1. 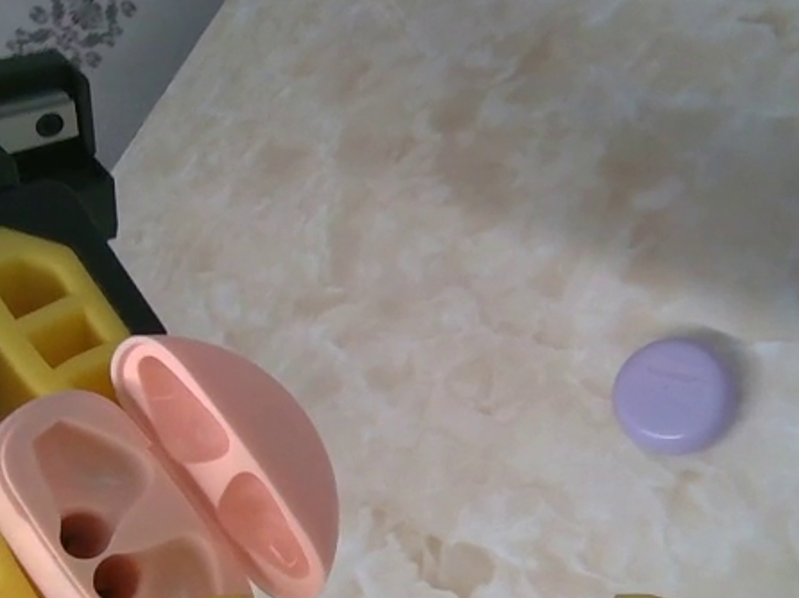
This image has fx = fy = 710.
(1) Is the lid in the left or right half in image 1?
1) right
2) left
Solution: 2)
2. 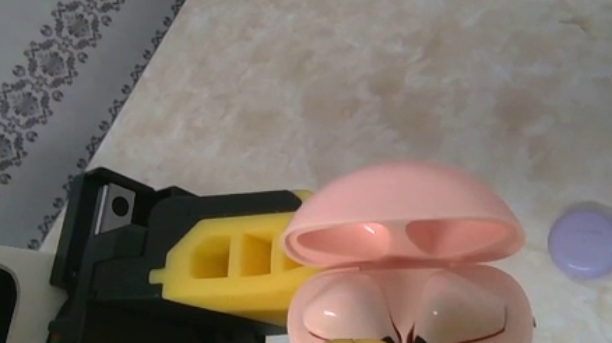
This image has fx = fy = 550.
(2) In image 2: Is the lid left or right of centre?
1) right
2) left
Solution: 1)
